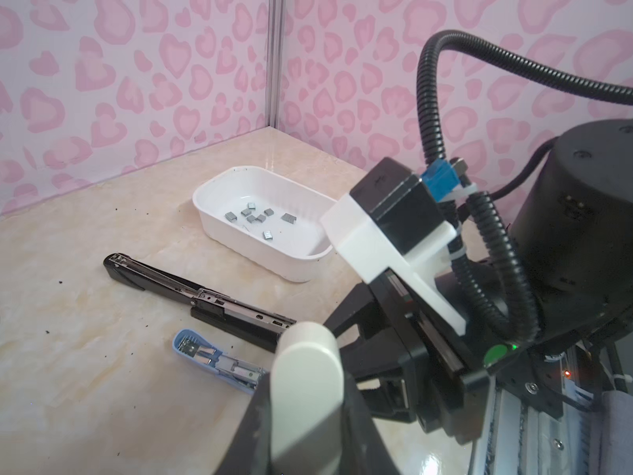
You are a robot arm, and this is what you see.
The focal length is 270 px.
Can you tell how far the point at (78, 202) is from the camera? about 0.455 m
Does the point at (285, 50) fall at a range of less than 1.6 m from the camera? yes
